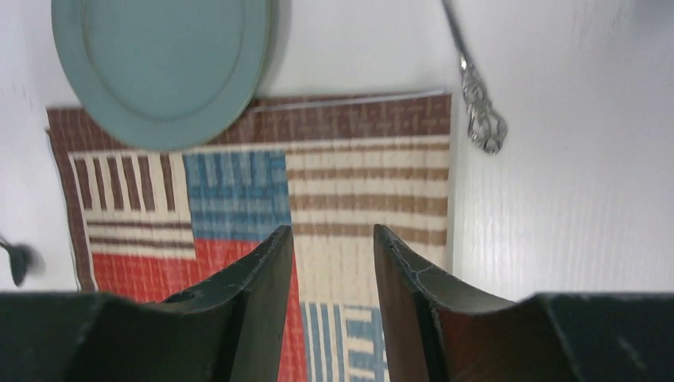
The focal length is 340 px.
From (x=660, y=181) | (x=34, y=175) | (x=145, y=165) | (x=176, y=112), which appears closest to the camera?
(x=660, y=181)

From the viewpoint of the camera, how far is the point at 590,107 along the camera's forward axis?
0.23m

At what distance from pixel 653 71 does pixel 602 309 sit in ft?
0.87

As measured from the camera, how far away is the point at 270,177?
0.29 meters

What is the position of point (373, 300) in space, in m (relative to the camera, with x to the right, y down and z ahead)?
(0.032, 0.091, 0.288)

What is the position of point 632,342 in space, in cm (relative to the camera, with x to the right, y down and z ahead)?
(2.7, 1.4, 3.1)

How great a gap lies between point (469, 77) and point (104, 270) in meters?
0.41

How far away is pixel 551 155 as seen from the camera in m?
0.24

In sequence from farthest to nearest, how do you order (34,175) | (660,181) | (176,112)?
(34,175) → (176,112) → (660,181)

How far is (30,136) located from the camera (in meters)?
0.37

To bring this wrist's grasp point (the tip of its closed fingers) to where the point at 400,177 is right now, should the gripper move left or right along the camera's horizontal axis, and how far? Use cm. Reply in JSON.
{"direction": "right", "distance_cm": 5.1}

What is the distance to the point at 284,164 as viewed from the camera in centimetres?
28.8

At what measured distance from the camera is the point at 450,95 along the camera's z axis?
0.24 meters

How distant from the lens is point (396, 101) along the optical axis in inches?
10.08

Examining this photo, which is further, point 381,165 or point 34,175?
point 34,175

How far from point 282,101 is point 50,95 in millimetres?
266

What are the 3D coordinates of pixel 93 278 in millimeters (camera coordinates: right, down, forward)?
(-268, 96, 378)

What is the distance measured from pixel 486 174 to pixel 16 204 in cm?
50.2

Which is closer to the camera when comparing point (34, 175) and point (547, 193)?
point (547, 193)

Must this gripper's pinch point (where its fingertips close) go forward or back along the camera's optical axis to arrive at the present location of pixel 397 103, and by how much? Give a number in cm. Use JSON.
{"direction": "forward", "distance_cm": 10.7}

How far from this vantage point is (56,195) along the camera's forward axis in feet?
1.23

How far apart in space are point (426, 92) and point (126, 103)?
269 mm

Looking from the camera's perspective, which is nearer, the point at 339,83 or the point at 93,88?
the point at 339,83

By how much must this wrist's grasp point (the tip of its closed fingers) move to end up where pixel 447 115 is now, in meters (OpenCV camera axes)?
(0.080, -0.070, 0.090)

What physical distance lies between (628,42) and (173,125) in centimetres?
34.1

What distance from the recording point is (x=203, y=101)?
11.62 inches

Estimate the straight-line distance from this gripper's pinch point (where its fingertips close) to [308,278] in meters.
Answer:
0.16
